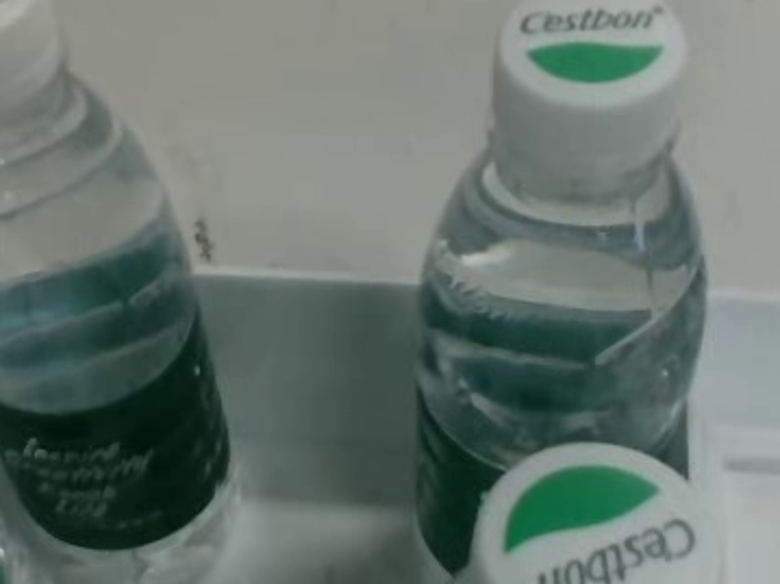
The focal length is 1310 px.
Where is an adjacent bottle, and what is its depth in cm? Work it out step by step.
Location: (561, 298)
Edge pixels: (424, 277), (705, 277)
Size in the image = 705 - 424 = 281 px
Actual size ≈ 5.5 cm
Depth = focal length × actual size / size in the image = 1310 × 5.5 / 281 = 25.6 cm
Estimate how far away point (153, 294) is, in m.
0.289
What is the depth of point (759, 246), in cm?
44.0
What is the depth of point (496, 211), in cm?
24.5
